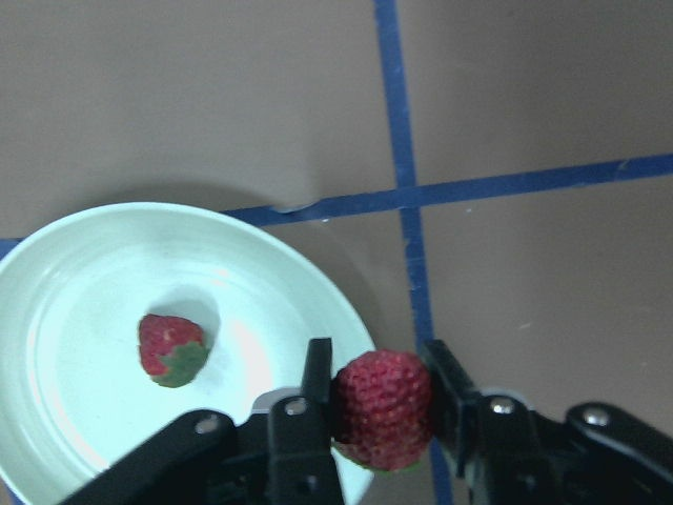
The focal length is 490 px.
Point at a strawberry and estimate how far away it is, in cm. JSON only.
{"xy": [174, 352], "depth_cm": 21.6}
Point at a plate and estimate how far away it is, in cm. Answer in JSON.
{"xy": [80, 402], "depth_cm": 25.2}
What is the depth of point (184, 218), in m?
0.210
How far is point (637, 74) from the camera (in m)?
0.215
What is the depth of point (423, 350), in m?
0.152
